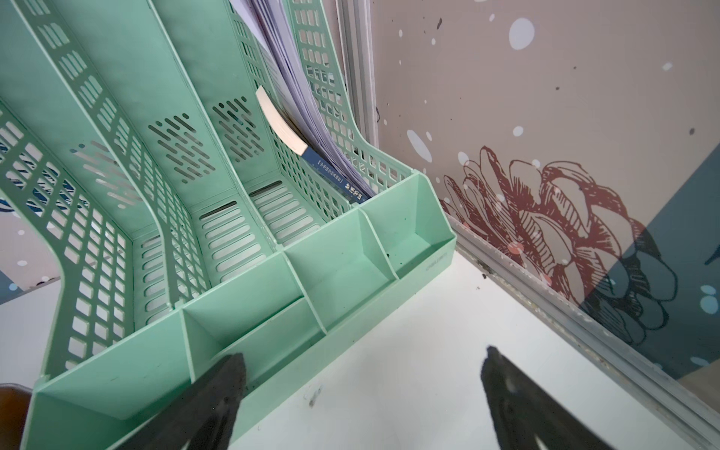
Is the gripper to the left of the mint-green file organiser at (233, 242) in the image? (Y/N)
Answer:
N
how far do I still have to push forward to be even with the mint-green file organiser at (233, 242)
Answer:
9.5 in
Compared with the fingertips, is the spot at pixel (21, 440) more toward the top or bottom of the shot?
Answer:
bottom
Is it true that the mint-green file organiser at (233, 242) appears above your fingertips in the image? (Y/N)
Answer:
Y
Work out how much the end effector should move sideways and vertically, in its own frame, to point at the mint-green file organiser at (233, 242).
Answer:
left by 7.1 in and down by 3.6 in
